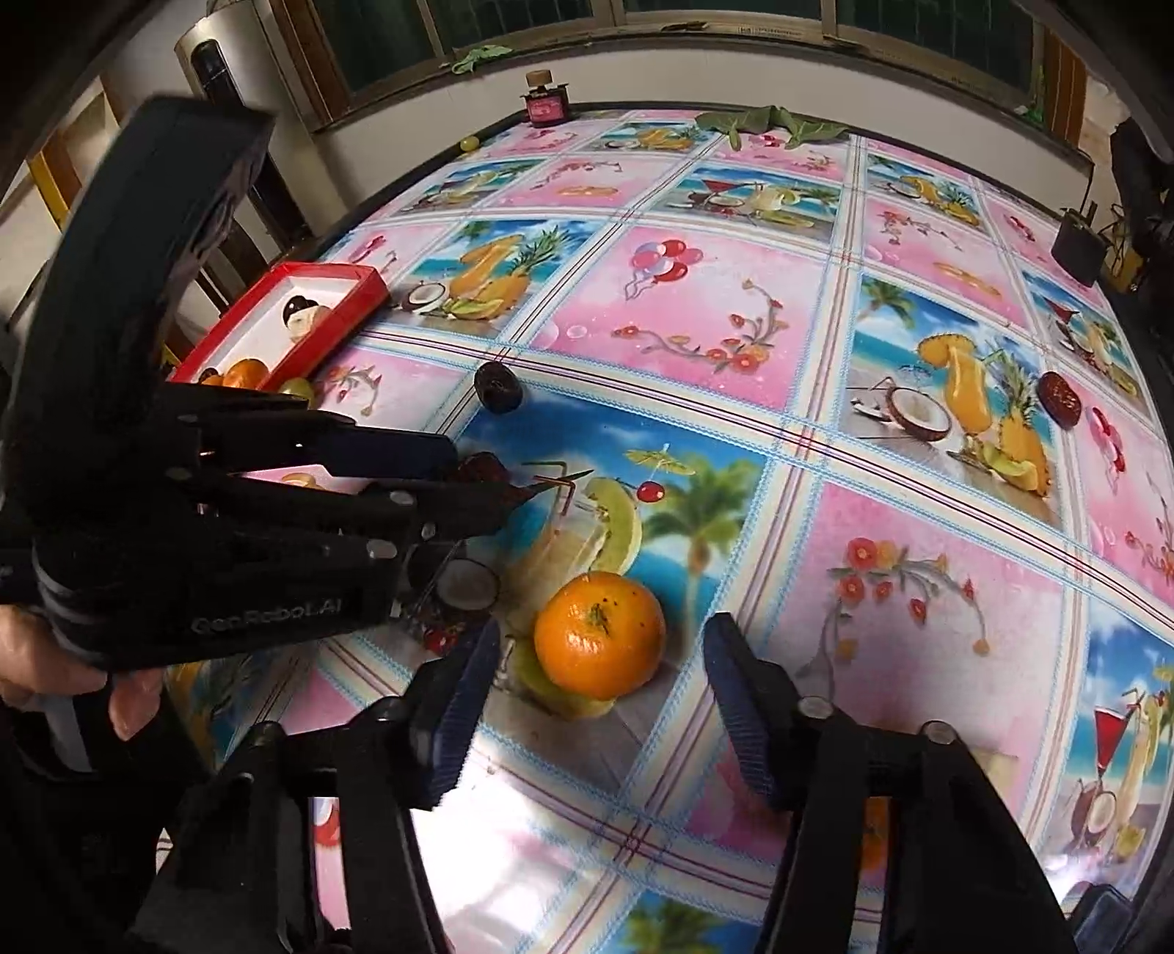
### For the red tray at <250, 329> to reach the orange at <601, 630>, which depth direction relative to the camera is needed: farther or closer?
Closer

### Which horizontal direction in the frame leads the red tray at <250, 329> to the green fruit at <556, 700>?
Right

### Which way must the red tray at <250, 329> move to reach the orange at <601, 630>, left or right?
Right

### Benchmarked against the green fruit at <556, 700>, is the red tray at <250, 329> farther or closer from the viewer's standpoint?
Farther

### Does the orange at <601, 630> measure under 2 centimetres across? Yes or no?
No

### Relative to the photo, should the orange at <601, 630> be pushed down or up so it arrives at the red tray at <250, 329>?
Up

